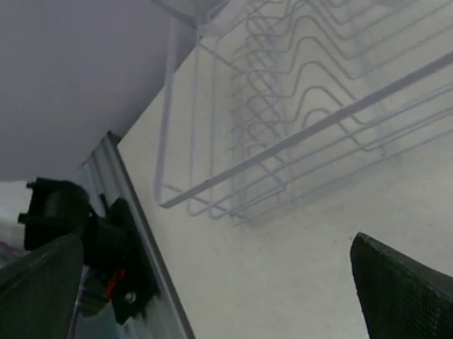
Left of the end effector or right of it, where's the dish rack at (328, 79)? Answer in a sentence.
The lateral correction needed for the dish rack is to the right.
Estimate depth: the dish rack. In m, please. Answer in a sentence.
The dish rack sits 0.499 metres from the camera.
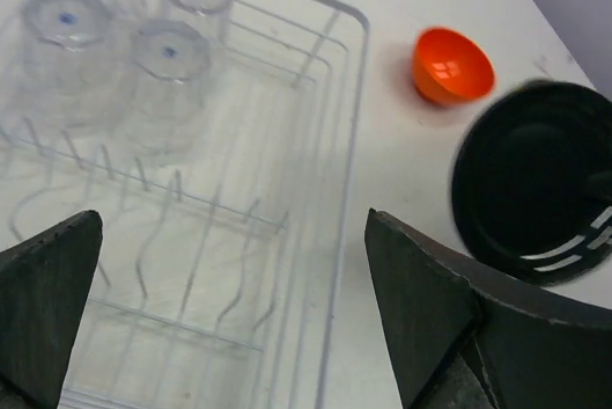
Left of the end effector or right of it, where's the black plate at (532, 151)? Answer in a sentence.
The lateral correction needed for the black plate is to the right.
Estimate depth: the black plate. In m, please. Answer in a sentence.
The black plate sits 0.339 metres from the camera.
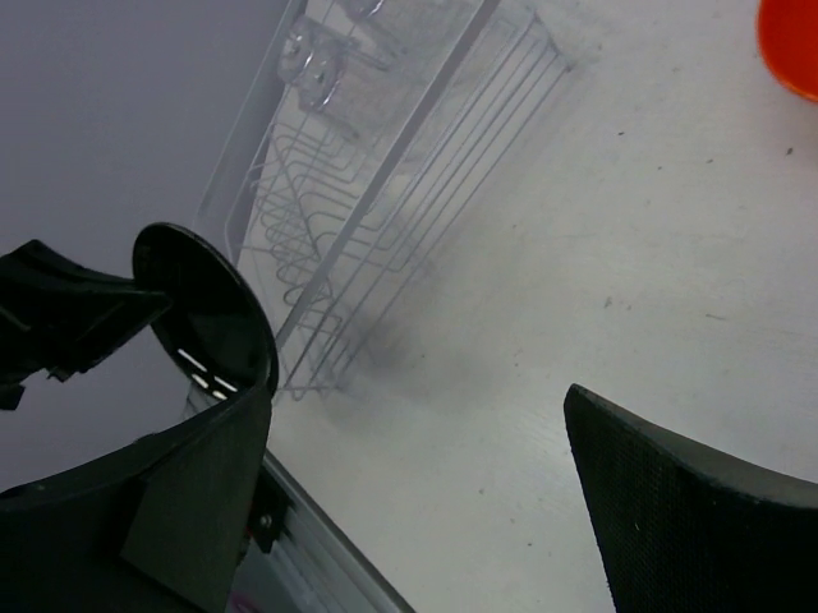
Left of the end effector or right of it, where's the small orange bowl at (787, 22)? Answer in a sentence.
The lateral correction needed for the small orange bowl is to the right.
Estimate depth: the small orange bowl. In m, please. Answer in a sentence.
The small orange bowl sits 0.220 metres from the camera.
